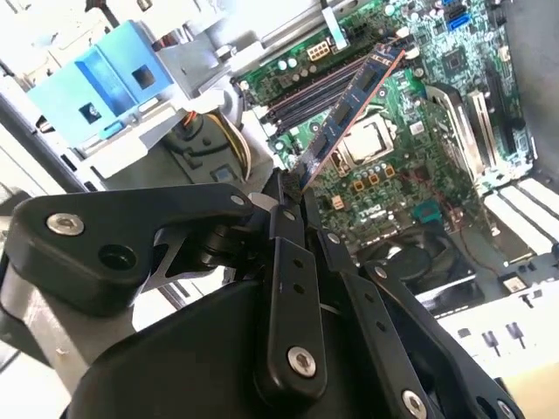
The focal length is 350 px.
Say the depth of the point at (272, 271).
Depth: 0.085 m.

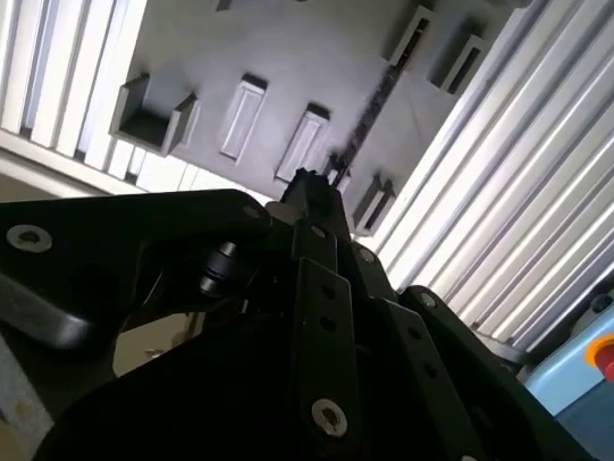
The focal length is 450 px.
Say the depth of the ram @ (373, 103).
Depth: 0.299 m.

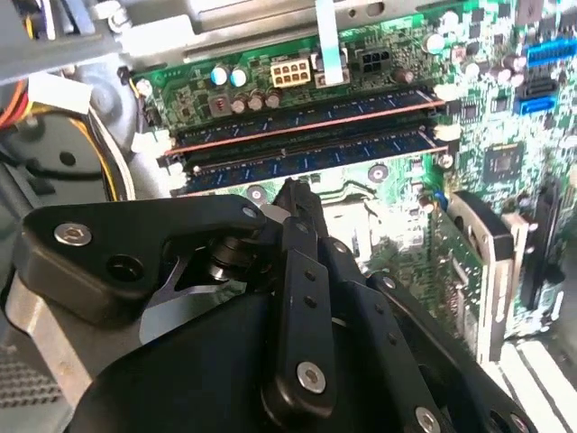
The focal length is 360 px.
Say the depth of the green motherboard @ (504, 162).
Depth: 0.206 m.

